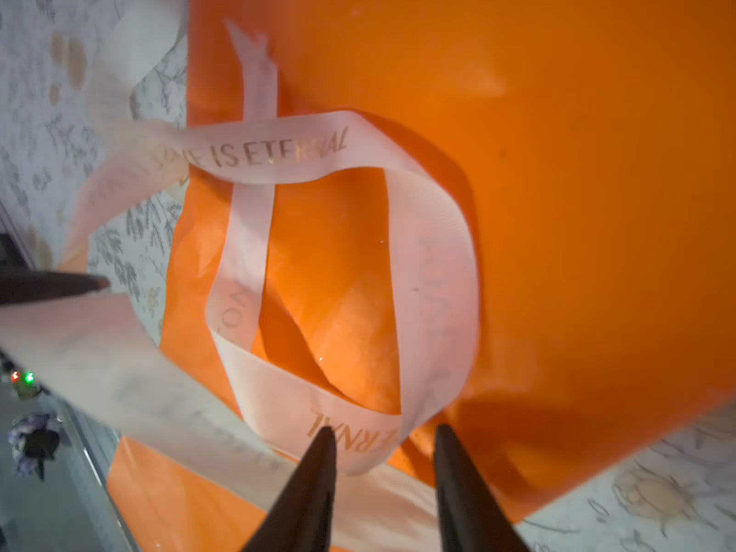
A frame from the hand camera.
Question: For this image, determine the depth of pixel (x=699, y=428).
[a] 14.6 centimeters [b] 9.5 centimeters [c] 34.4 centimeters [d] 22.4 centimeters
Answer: [b] 9.5 centimeters

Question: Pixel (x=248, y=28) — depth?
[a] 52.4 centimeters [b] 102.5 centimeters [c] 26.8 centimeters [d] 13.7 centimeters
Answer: [d] 13.7 centimeters

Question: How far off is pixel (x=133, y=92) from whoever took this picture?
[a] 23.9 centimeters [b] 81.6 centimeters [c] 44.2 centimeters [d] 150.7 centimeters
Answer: [a] 23.9 centimeters

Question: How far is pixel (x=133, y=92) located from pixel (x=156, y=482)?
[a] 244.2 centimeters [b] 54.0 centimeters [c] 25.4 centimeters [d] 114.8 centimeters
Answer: [c] 25.4 centimeters

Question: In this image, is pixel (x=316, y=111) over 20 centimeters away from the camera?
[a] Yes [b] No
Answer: [b] No

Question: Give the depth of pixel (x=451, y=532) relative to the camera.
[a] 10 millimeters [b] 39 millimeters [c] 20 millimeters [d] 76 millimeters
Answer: [d] 76 millimeters

